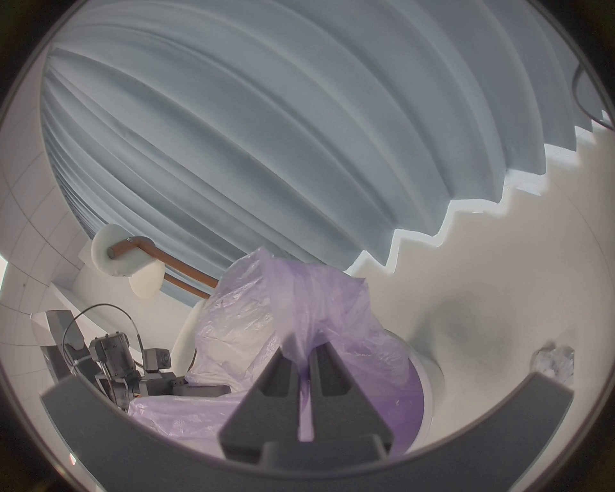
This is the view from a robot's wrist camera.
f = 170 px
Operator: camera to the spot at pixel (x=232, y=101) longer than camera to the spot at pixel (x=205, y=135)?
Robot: No.
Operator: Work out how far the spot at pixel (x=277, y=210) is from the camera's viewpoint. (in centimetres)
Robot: Around 49.6 cm.
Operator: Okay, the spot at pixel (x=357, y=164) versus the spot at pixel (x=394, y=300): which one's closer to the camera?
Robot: The spot at pixel (x=357, y=164).
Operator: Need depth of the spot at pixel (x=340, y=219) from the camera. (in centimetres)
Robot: Around 41.7 cm.
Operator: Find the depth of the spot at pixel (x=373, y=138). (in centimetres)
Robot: Around 27.4 cm.
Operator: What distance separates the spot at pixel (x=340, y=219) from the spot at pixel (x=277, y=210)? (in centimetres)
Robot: Around 19.7 cm.
